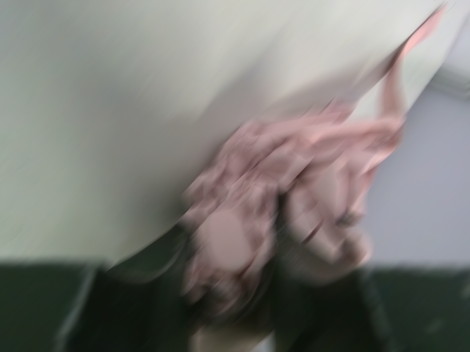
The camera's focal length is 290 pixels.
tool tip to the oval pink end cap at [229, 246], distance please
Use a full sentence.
The Euclidean distance from the gripper fingertips to the oval pink end cap at [229, 246] is 0.045 metres.
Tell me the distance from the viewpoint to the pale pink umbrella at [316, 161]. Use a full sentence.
Seen from the camera, the pale pink umbrella at [316, 161] lies at a depth of 0.156 metres.
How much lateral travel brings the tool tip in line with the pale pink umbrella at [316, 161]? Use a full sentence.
To be in line with the pale pink umbrella at [316, 161], the fingertips should slide 0.045 metres right.
